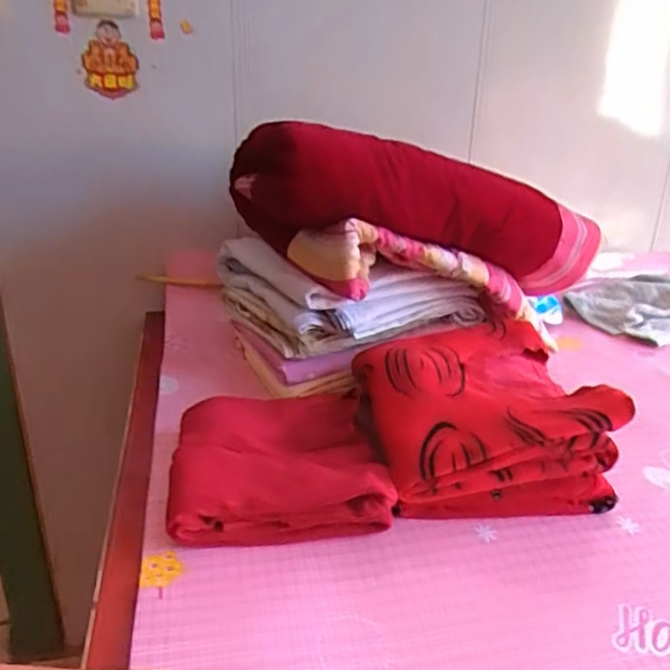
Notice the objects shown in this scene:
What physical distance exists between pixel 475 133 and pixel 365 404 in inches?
22.65

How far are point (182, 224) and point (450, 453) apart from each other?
2.162 ft

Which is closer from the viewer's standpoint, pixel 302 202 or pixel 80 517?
pixel 302 202

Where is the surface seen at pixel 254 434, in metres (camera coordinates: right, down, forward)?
(-0.085, 0.105, 0.682)

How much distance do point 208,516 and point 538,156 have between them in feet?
3.013

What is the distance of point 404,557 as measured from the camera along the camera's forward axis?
1.899ft

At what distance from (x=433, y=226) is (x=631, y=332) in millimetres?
459

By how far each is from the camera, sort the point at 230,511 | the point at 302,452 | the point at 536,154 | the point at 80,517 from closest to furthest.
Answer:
the point at 230,511 < the point at 302,452 < the point at 536,154 < the point at 80,517

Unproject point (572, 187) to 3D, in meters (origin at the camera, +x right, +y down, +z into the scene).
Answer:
(0.448, -0.279, 1.220)

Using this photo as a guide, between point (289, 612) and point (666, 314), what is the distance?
2.772ft

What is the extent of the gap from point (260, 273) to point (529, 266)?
0.364 m

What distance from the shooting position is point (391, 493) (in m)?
0.586

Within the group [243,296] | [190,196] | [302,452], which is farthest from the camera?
[190,196]

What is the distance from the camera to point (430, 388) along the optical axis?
673 mm

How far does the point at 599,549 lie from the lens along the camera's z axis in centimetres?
58.8

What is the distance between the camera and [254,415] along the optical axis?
2.317 ft

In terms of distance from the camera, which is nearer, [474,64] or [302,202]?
[302,202]

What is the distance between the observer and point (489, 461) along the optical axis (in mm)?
591

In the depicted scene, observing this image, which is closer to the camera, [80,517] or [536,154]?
[536,154]

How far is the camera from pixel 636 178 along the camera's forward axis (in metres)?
1.262

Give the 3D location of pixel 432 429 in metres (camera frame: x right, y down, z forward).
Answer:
(0.094, 0.092, 0.628)

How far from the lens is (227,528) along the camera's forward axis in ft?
1.904

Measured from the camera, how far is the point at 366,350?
2.604ft
